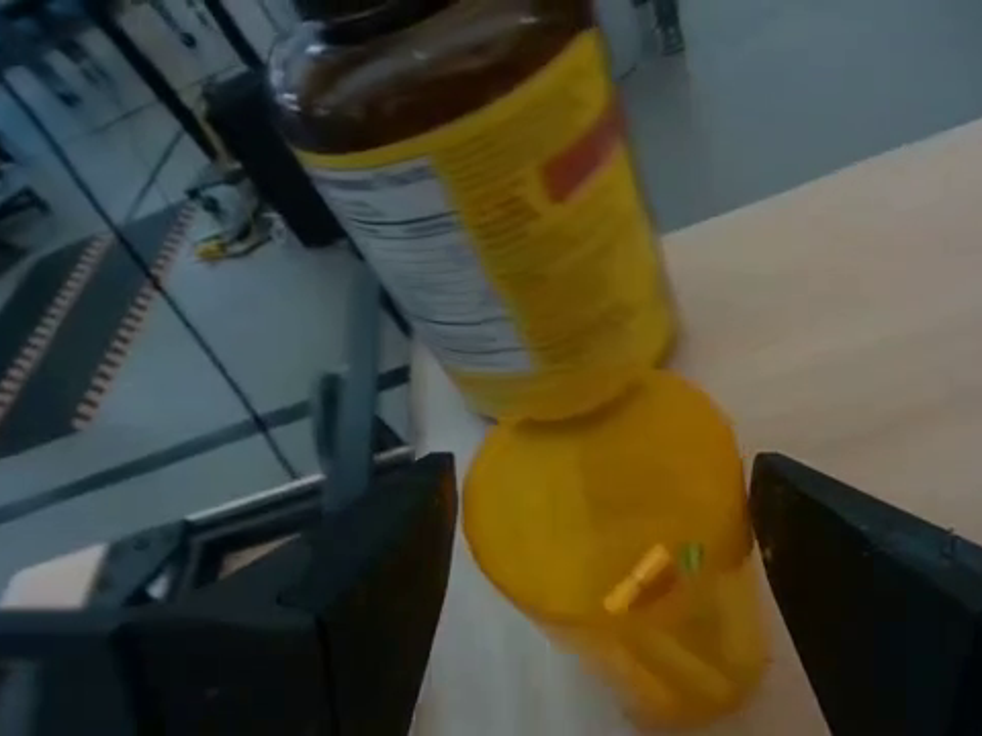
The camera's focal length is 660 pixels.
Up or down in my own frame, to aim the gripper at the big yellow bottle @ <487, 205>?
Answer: You'd move up.
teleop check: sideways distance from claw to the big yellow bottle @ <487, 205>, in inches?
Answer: Maybe 0.9 in to the left.
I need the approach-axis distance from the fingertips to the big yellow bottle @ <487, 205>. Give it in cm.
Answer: About 4.0 cm, forward only.
